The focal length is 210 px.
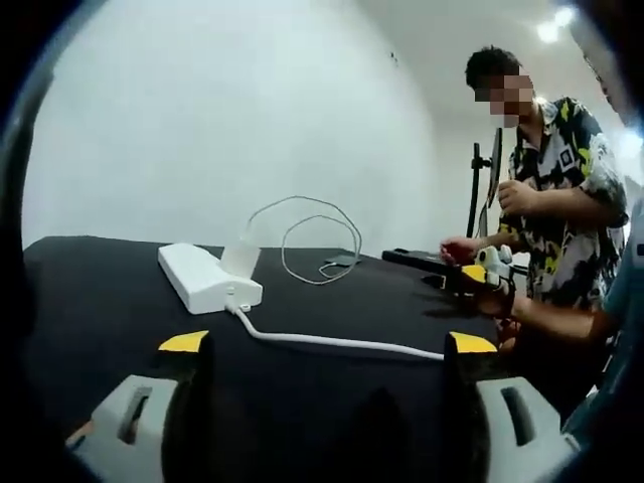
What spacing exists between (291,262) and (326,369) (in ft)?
1.397

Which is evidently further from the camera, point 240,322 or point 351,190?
point 351,190

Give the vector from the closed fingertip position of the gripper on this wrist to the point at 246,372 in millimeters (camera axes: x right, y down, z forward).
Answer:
(-56, 45, 3)

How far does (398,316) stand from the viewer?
11.67 inches

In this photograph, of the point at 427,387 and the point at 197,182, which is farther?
the point at 197,182

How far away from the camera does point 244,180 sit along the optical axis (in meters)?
0.608

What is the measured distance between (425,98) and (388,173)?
1.308 metres

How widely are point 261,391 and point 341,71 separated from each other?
1174 mm

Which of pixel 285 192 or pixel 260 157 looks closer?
pixel 260 157

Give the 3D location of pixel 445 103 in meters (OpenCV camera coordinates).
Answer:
(1.321, -1.544, 1.700)

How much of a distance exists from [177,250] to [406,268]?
78.8 centimetres

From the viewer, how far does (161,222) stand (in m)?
0.435

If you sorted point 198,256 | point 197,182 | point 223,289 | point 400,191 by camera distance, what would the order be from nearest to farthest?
point 223,289, point 198,256, point 197,182, point 400,191

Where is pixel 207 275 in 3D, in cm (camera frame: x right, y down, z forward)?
(-13.9, 3.8, 22.2)

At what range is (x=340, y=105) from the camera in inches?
33.47

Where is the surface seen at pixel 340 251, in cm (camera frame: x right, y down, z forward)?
(6.6, 3.7, 95.3)

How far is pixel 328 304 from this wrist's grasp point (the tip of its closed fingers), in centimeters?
19.0

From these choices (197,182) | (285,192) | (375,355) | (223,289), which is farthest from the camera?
(285,192)

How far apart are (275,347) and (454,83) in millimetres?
2563

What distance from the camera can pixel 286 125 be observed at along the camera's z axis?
26.48 inches

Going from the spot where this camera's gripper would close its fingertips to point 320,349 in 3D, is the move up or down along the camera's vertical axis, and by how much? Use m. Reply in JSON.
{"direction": "down", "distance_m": 0.050}

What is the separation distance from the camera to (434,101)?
1.738 meters

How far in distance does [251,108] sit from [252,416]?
734 mm

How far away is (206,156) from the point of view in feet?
1.625

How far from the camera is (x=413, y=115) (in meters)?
1.458

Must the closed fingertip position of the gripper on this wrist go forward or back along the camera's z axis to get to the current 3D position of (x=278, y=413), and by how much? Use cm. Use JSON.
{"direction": "back", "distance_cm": 2.8}

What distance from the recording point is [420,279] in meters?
0.627
